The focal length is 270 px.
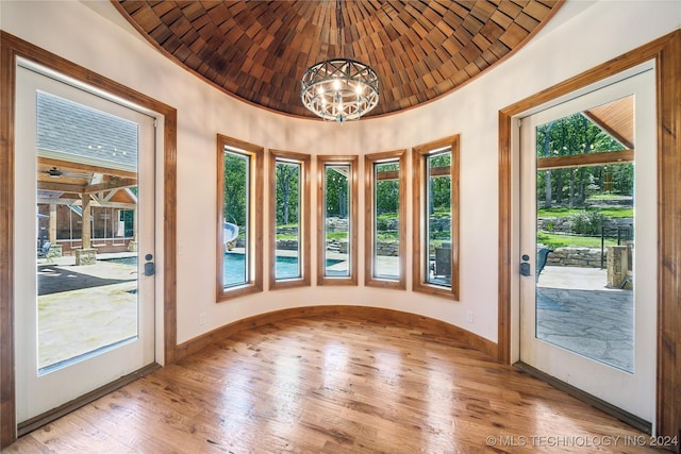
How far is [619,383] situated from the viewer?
6.58 ft

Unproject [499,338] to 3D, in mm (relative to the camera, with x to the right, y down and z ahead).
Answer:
(1607, 1129, 2768)

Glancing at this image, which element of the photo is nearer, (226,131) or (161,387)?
(161,387)

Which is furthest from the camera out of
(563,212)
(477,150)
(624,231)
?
(477,150)

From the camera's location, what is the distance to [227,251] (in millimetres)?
3486

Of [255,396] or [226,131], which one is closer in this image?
[255,396]

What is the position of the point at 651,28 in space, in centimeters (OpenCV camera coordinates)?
(201, -129, 177)

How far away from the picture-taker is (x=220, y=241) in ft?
10.7

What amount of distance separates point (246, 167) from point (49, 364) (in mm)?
2640

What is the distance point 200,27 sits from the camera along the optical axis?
262 centimetres

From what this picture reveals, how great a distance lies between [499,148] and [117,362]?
407cm

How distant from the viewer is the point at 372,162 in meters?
4.12

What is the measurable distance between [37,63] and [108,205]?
105cm

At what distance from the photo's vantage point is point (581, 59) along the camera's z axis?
2135 mm

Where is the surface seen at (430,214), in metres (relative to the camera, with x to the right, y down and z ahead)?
(1.23, -0.17, 3.74)

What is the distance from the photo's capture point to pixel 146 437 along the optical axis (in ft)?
5.84

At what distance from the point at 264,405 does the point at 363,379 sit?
86 cm

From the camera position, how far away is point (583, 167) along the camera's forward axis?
7.54ft

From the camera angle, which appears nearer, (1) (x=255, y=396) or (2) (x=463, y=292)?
(1) (x=255, y=396)

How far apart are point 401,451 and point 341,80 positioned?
251cm

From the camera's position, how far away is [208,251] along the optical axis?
311cm

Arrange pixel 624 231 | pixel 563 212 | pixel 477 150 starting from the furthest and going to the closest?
1. pixel 477 150
2. pixel 563 212
3. pixel 624 231

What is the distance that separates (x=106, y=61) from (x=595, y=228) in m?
4.16
